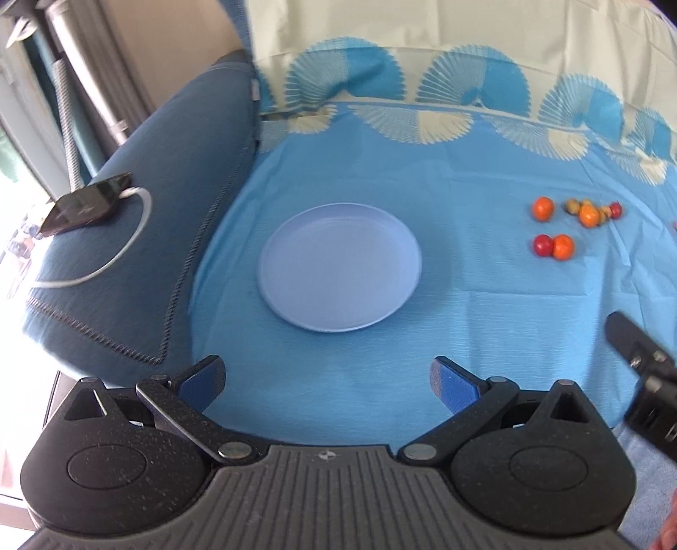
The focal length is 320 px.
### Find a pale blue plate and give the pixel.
(340, 264)

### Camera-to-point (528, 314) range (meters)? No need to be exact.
0.32m

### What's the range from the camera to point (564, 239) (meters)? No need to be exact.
0.35m

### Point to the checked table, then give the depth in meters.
I can't tell, because I don't see any checked table.

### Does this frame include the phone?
yes

